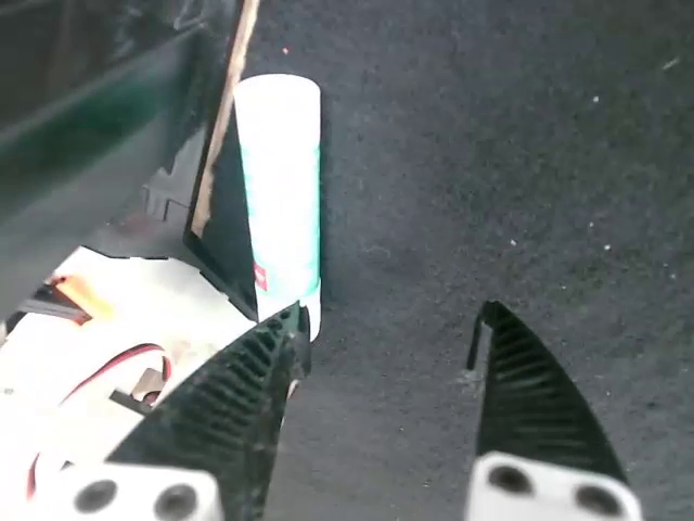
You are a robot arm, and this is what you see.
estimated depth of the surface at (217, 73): 5 inches
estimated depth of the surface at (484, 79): 5 inches
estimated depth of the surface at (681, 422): 7 inches
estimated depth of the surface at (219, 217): 6 inches
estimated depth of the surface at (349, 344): 7 inches
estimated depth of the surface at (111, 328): 7 inches
